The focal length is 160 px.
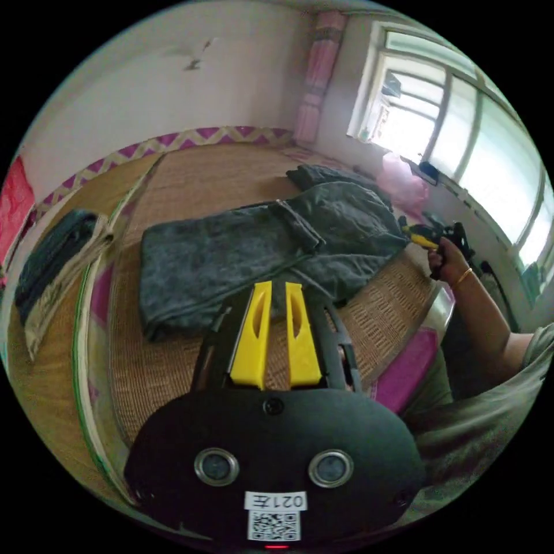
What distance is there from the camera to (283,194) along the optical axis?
556 millimetres

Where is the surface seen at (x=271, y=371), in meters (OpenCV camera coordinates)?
(-0.013, 0.124, 0.207)

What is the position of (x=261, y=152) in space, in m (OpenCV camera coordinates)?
(-0.157, -1.051, 1.086)

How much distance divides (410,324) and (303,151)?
5.994 ft

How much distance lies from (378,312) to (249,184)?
24.61 inches

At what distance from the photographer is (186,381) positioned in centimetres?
18.1

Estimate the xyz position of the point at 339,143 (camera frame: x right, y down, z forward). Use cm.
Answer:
(60.6, -143.9, 127.6)

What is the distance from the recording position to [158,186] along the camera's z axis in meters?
0.532

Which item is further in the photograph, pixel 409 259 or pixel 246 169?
pixel 246 169

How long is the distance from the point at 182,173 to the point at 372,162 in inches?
60.91

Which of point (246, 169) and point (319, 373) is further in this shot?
point (246, 169)

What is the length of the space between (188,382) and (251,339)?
0.189 m

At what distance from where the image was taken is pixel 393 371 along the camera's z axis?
226mm

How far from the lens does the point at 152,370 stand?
0.176 metres

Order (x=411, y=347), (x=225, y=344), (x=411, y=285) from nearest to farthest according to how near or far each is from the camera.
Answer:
(x=225, y=344), (x=411, y=347), (x=411, y=285)

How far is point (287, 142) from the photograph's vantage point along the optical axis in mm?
1638

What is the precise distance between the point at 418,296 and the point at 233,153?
4.554 ft

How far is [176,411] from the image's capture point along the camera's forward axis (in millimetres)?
41

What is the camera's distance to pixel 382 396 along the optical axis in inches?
7.90

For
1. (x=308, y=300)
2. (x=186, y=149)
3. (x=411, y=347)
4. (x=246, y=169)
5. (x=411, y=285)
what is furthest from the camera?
(x=186, y=149)

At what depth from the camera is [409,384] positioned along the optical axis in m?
0.212

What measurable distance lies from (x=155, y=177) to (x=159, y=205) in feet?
1.396

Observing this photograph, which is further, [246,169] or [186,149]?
[186,149]
